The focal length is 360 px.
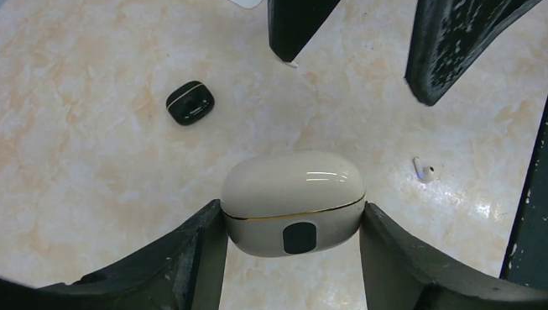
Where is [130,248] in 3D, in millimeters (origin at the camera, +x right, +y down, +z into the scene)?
(-158, 103, 405)

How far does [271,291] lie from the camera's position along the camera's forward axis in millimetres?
383

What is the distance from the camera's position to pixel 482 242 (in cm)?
38.3

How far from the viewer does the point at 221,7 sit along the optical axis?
0.489 m

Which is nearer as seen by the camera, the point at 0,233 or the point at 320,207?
the point at 320,207

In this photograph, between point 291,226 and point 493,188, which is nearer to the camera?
point 291,226

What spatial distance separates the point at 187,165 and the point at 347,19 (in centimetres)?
27.5

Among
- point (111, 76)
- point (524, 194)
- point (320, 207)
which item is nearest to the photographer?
point (320, 207)

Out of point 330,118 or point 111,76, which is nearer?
point 330,118

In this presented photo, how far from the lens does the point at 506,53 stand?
1.467 ft

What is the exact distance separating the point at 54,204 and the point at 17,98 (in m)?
0.151

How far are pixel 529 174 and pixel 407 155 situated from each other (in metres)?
0.144

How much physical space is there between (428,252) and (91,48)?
19.89 inches

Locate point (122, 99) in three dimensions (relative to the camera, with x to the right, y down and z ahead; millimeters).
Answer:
(-186, -68, 458)

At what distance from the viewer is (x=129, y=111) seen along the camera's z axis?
453 mm

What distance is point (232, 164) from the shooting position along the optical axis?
426mm

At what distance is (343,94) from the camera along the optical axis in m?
0.444

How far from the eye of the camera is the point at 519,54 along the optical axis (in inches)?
17.56

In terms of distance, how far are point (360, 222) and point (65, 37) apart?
50.1 centimetres

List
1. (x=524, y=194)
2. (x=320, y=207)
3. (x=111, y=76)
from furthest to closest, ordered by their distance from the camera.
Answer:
1. (x=111, y=76)
2. (x=524, y=194)
3. (x=320, y=207)

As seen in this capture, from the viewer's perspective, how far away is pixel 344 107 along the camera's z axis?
0.439 m

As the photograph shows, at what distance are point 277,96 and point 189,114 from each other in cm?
10.7

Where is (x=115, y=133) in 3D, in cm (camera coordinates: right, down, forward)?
(-19.0, -2.6, 44.6)
